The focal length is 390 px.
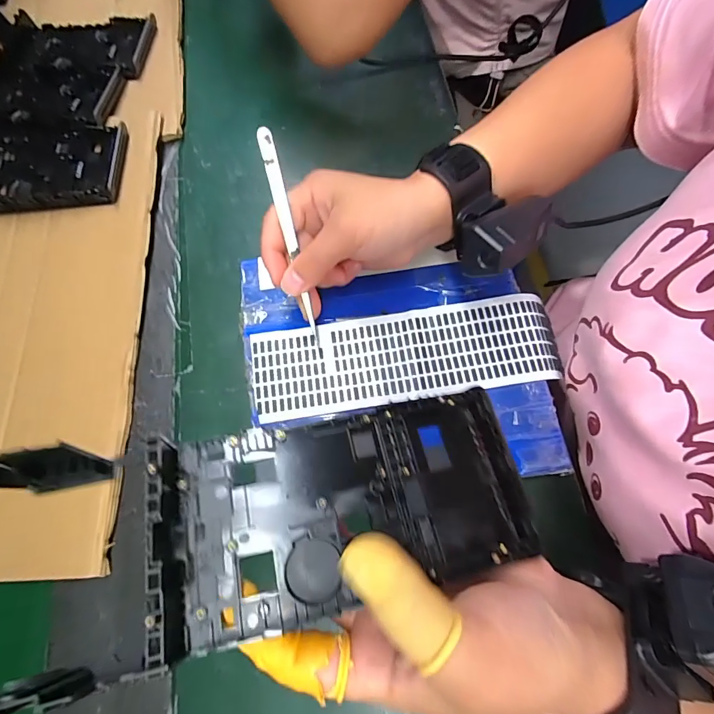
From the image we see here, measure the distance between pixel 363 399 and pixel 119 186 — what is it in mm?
276

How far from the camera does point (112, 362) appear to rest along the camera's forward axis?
0.288 metres

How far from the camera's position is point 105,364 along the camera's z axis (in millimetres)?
288

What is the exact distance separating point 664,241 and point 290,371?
0.764 ft

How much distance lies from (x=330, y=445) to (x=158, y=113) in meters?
0.367

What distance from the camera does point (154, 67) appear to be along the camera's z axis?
38.4 centimetres

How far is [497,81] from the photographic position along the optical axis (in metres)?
0.521

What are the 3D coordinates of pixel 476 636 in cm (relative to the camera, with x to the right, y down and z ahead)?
(3.6, 8.5, 12.0)

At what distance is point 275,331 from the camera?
0.938 ft

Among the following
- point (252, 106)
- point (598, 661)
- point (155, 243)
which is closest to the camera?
point (598, 661)

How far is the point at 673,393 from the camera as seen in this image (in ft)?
0.621

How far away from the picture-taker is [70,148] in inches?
13.52

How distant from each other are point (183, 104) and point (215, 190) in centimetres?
10.3

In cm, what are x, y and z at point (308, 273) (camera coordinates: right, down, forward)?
(-3.0, -5.1, 24.2)

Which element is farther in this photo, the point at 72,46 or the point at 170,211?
the point at 72,46

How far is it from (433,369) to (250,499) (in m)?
0.157

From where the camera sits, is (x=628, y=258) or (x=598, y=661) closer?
(x=598, y=661)

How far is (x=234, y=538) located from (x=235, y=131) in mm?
364

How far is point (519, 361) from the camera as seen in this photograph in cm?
27.3

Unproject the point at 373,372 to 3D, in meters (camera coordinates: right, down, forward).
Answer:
(0.012, 0.011, 0.275)

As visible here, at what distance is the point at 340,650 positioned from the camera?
145 millimetres

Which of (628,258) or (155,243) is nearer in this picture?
(628,258)

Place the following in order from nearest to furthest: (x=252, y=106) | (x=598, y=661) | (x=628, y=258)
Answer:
1. (x=598, y=661)
2. (x=628, y=258)
3. (x=252, y=106)
